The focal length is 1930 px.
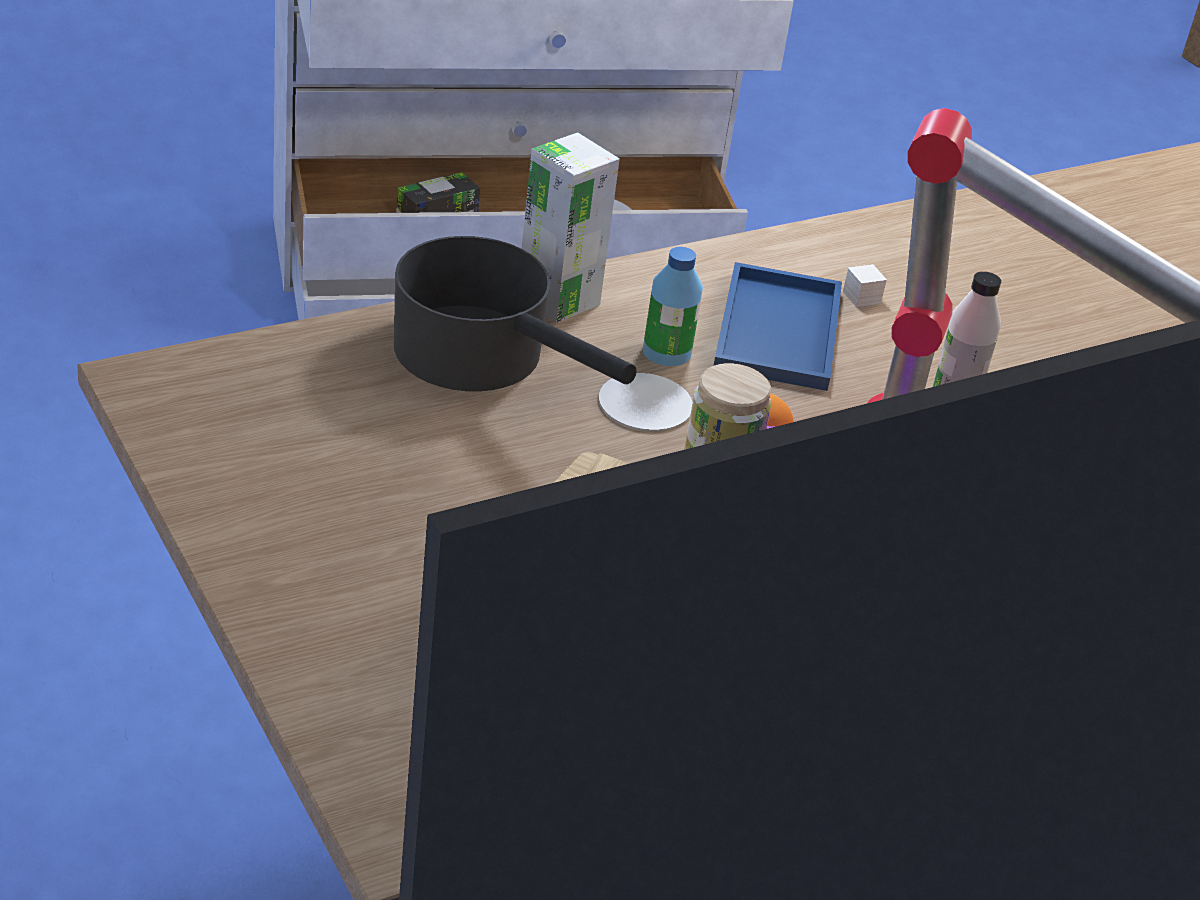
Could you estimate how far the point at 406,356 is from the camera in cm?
211.2

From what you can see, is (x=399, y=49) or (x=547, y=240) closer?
(x=547, y=240)

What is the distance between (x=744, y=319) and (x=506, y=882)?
978mm

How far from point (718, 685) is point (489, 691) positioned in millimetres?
208

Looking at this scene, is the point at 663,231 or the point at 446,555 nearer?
the point at 446,555

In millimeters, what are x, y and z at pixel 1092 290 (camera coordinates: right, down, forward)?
(618, -200, 2418)

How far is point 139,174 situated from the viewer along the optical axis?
3.95 meters

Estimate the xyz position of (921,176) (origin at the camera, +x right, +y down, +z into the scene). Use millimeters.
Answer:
(319, -271, 1910)

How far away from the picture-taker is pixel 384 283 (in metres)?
3.70

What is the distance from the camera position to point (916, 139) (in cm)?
188.9

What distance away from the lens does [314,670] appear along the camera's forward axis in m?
1.74

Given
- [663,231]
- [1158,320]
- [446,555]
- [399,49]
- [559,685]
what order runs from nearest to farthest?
[446,555] < [559,685] < [1158,320] < [399,49] < [663,231]

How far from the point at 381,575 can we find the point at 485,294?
1.570ft

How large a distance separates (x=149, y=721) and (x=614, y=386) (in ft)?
3.36

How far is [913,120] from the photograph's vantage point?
4525 mm

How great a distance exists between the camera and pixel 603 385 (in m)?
2.13

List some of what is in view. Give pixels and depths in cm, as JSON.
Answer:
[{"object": "bottle", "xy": [971, 332], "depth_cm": 209.0}, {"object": "pot", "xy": [480, 293], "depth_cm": 221.6}]

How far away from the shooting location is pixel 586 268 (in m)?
2.21
